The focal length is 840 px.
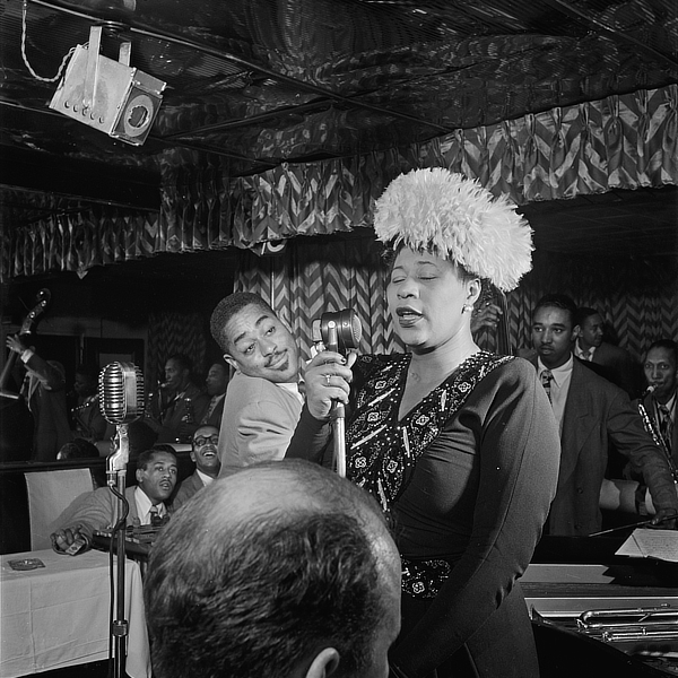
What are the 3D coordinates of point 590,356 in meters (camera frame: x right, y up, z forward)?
(1.41, -0.10, 4.69)

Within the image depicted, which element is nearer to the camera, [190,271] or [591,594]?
[591,594]

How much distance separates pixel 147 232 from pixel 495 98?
5.87 ft

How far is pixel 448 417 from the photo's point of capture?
1318 mm

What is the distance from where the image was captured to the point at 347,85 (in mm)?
2602

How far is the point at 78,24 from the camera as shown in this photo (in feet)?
6.95

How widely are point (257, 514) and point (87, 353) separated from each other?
15.9ft

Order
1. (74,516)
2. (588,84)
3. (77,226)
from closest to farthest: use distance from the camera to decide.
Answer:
(588,84)
(74,516)
(77,226)

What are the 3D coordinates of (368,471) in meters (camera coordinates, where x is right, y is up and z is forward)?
(0.05, -0.22, 1.38)

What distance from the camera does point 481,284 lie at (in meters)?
1.45

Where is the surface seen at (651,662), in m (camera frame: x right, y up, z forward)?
(0.45, -0.47, 1.22)

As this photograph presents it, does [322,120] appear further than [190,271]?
No

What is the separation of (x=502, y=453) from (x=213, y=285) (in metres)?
4.62

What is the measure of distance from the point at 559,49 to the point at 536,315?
1.42 m

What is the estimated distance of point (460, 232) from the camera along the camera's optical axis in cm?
141

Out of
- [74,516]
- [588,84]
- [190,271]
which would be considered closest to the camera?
[588,84]

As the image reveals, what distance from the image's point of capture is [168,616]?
0.56 m

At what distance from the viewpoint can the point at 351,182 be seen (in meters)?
3.31

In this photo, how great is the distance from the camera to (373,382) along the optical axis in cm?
150

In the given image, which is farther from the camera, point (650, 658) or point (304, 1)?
point (304, 1)

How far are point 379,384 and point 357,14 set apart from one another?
1.06m

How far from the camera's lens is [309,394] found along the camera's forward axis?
1.41m

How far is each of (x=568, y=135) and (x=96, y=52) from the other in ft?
4.98
